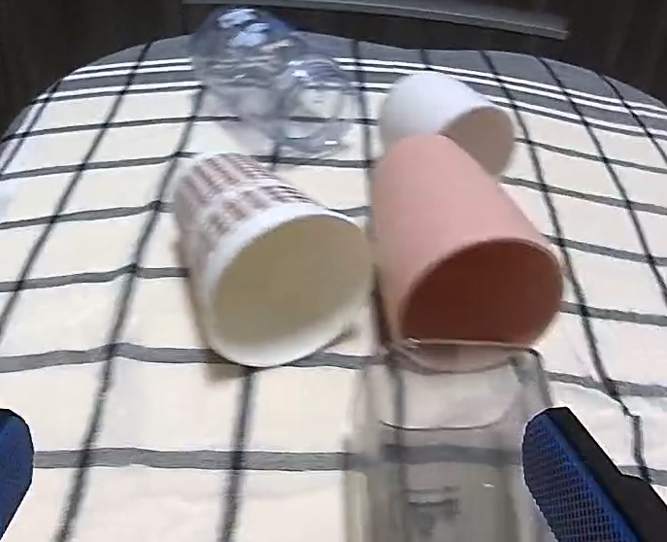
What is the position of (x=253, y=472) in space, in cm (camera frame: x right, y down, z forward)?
(-2.8, 7.5, 21.2)

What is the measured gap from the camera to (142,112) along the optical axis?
0.40 meters

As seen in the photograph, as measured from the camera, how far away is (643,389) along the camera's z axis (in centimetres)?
25.4

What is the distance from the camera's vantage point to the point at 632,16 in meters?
0.79

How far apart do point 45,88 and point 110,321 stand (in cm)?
83.2

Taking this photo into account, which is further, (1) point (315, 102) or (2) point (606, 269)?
(1) point (315, 102)

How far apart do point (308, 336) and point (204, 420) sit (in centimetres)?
5.8

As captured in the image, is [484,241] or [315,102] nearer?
[484,241]

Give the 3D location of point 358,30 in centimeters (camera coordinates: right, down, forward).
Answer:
(4.2, -35.4, 83.4)

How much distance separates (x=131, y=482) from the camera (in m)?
0.20

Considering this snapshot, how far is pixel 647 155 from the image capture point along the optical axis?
416mm

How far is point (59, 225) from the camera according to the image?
305 millimetres

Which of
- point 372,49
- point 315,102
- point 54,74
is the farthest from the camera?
point 54,74

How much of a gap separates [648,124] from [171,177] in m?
0.39

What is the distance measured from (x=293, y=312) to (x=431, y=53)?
0.36 metres

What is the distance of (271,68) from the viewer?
34.1 cm

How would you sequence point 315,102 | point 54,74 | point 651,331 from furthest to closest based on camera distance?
1. point 54,74
2. point 315,102
3. point 651,331

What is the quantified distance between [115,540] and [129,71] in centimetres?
38.7

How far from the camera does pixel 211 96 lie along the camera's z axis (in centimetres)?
42.6

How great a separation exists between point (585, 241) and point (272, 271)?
0.675ft

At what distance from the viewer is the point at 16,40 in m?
0.85

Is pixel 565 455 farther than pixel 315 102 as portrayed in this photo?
No

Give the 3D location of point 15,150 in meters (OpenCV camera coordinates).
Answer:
(-0.215, -0.081, 0.358)
